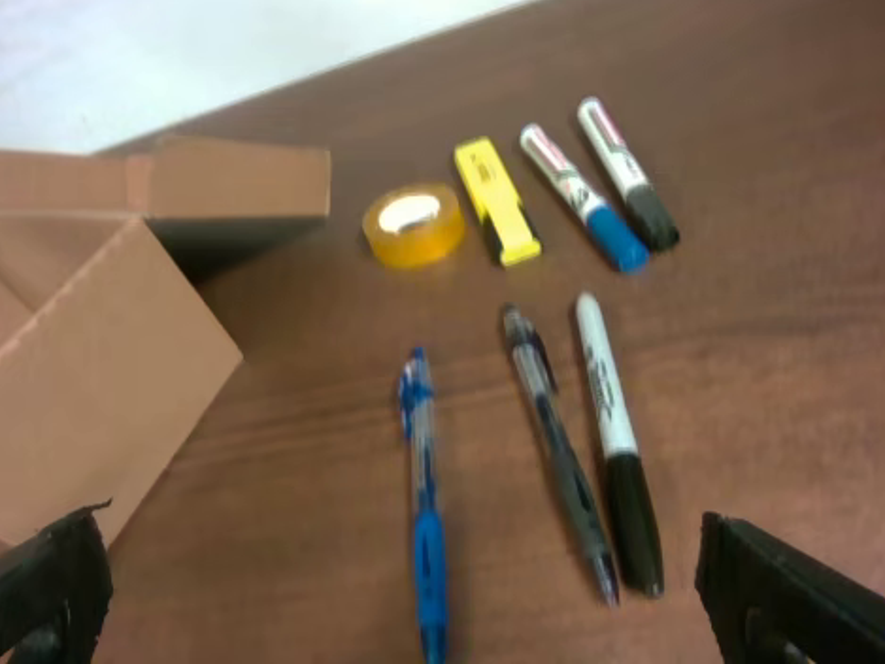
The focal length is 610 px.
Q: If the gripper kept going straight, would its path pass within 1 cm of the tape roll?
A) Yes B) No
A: B
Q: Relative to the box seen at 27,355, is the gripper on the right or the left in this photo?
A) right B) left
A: A
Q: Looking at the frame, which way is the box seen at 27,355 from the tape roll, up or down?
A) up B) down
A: B
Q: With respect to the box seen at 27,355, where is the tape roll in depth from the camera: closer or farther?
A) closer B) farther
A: B
